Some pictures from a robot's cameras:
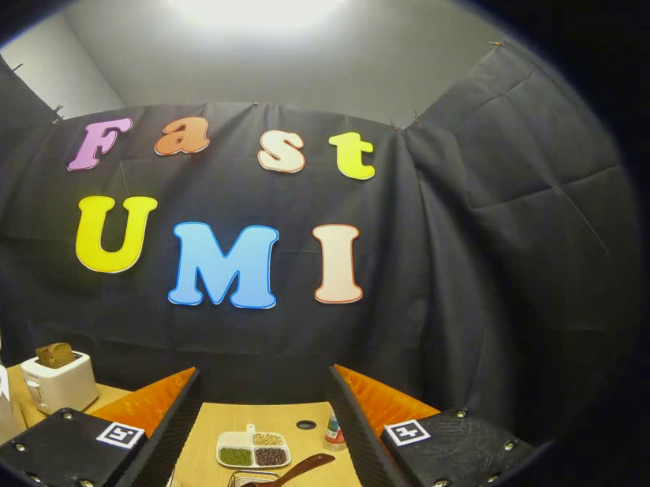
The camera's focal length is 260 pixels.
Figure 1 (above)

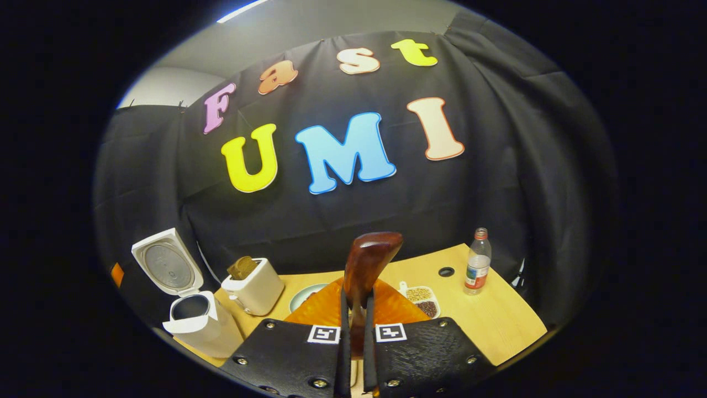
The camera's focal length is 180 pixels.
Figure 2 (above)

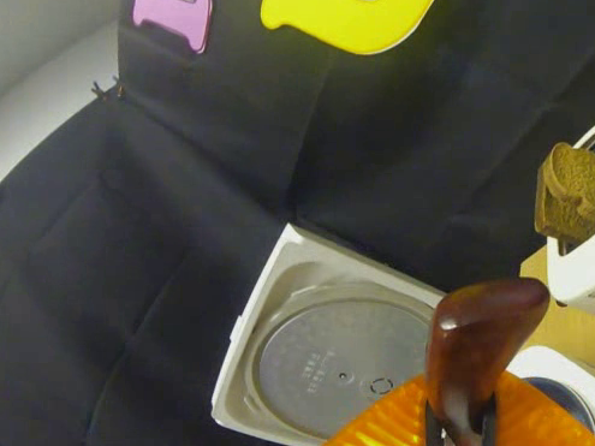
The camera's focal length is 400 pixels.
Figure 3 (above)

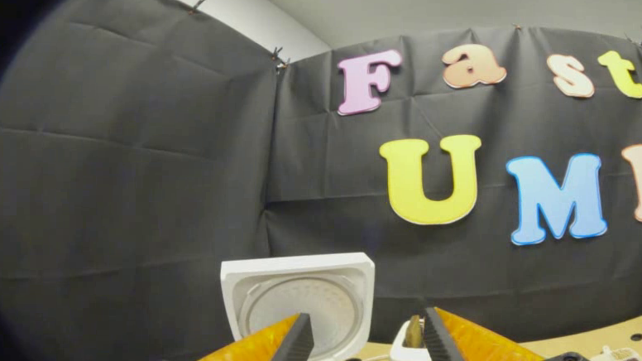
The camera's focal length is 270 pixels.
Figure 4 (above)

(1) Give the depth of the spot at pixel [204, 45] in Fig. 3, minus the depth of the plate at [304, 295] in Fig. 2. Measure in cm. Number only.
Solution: 26.7
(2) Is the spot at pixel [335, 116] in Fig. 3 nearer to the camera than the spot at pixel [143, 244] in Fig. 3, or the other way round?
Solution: spot at pixel [335, 116] in Fig. 3
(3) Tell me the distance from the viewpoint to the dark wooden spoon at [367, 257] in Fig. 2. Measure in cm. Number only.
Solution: 8.3
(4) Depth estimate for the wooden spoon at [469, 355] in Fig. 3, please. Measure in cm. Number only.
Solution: 8.2
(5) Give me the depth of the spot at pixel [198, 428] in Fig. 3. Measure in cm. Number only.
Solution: 97.3
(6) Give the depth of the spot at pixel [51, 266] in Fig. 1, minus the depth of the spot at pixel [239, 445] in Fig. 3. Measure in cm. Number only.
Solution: -44.7
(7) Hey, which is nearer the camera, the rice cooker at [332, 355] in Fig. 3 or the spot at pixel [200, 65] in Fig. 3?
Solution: rice cooker at [332, 355] in Fig. 3
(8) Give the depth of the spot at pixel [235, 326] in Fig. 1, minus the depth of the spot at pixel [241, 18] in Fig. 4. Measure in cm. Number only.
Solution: -125.4
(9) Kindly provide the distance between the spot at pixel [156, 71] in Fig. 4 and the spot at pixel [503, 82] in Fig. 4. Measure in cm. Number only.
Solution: 124.9
